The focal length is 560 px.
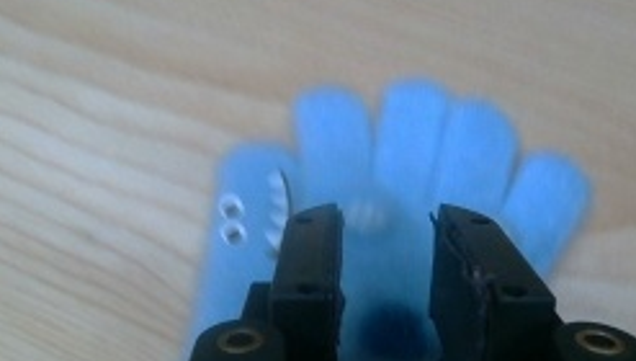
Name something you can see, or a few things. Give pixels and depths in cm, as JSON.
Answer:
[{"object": "tabletop", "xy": [19, 112], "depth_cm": 15.0}, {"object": "blue glove", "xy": [405, 179], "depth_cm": 13.2}]

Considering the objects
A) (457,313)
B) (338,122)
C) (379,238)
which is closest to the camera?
(457,313)

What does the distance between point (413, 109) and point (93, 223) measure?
83 mm

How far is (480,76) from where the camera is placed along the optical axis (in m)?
0.164

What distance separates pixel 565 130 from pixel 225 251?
9.9cm

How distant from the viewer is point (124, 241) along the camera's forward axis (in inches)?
5.15

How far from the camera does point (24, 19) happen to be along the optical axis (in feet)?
0.553

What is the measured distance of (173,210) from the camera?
13.6 cm

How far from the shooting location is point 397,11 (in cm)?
17.7

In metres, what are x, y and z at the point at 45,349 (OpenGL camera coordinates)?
(-0.058, -0.036, -0.116)

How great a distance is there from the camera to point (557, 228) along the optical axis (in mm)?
128

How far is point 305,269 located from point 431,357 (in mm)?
38

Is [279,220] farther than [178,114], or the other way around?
[178,114]

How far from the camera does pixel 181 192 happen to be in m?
0.138

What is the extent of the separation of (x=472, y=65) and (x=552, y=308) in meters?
0.109

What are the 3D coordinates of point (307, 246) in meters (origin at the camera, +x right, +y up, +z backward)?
(-0.002, -0.010, -0.086)

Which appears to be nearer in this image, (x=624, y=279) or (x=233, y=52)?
(x=624, y=279)

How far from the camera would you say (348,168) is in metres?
0.133
